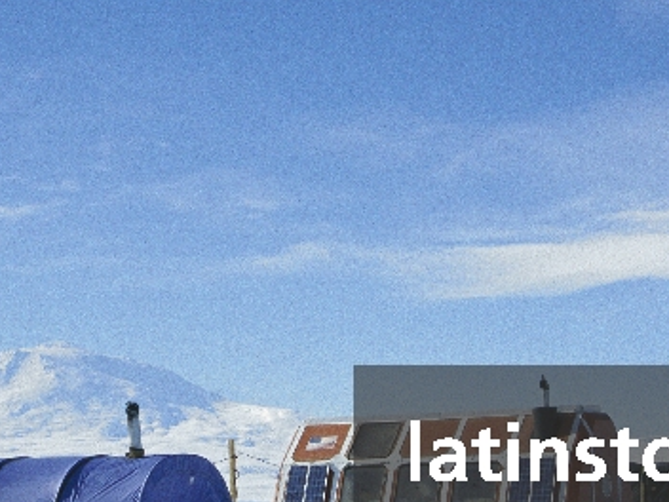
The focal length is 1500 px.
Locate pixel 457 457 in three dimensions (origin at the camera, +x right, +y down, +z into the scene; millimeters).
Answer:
(2686, 4547, 33204)

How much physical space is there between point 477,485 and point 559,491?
1898 mm

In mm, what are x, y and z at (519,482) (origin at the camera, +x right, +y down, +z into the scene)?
(3941, 4937, 32257)

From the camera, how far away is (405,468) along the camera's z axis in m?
33.8

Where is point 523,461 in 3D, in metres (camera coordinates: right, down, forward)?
(4.05, 4.52, 32.48)

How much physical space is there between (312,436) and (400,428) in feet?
8.43

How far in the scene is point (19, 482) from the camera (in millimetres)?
22062

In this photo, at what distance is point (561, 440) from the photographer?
32361 millimetres

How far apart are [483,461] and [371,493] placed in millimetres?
2768

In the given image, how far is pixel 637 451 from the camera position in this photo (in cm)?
4029

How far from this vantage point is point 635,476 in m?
35.4

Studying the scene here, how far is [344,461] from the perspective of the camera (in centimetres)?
3491

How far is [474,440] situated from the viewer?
33284 millimetres

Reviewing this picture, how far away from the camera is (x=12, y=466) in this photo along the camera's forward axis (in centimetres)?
2258

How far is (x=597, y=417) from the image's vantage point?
1315 inches
